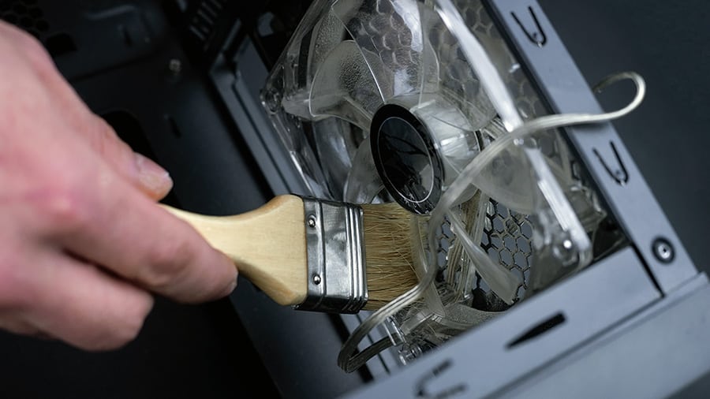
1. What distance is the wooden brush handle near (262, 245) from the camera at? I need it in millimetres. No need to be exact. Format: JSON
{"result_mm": 436}
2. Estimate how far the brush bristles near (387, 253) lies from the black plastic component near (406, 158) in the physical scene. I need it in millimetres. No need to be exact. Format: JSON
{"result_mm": 38}
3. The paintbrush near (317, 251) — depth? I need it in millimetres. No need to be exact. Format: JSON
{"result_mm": 454}
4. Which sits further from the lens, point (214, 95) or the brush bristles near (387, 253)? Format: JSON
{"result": "point (214, 95)"}
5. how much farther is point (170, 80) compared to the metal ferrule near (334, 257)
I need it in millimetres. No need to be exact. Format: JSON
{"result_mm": 106}
